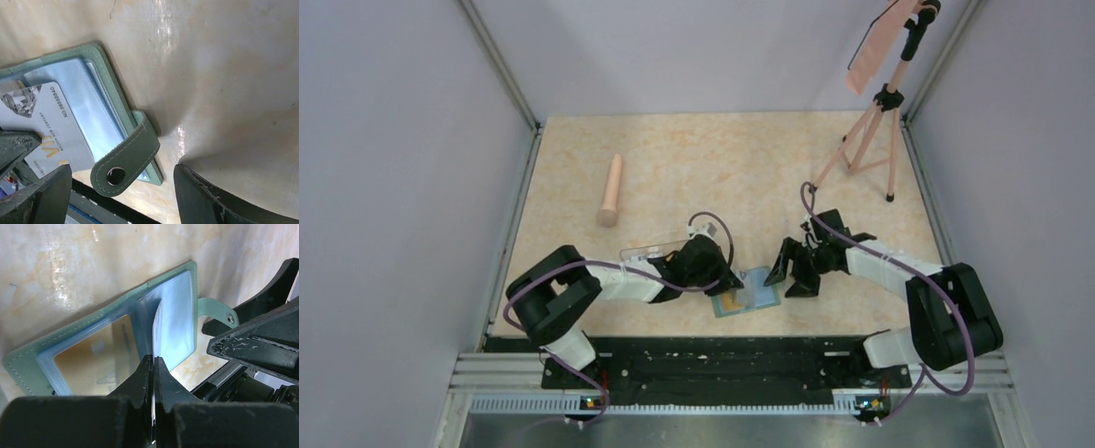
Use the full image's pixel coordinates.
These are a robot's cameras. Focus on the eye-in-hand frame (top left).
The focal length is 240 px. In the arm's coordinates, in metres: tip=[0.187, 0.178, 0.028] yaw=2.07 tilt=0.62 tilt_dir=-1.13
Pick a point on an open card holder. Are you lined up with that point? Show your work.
Open card holder: pixel (82, 106)
Going straight down, the gripper lands at: (140, 148)
Gap right in the image ≈ -0.041 m
Gap up in the image ≈ 0.020 m
Image right, in the arm's axes = (cos(yaw), sin(yaw)) = (cos(2.07), sin(2.07)) = (-0.479, 0.878)
Image up, in the arm's axes = (-sin(yaw), cos(yaw)) = (-0.878, -0.479)
Move = gap right * image right + gap up * image up = -0.041 * (-0.479, 0.878) + 0.020 * (-0.878, -0.479) = (0.002, -0.046) m
Target = tip + move = (0.187, 0.178) + (0.002, -0.046) = (0.189, 0.132) m
Length of the move = sqrt(0.002^2 + (-0.046)^2) = 0.046 m
Lined up (within 0.02 m)? 0.046 >= 0.02, so no
